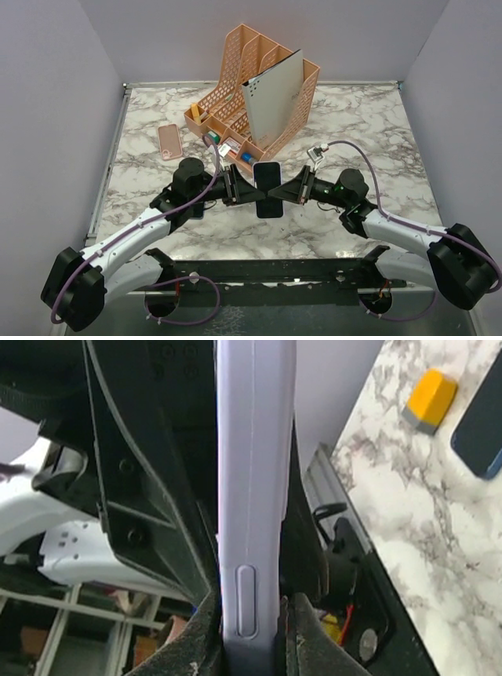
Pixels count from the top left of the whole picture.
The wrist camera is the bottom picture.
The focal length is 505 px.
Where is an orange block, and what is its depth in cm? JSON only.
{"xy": [430, 398], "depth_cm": 45.0}
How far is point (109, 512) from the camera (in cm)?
21.0
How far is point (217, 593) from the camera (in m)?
0.136
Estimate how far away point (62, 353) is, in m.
0.253
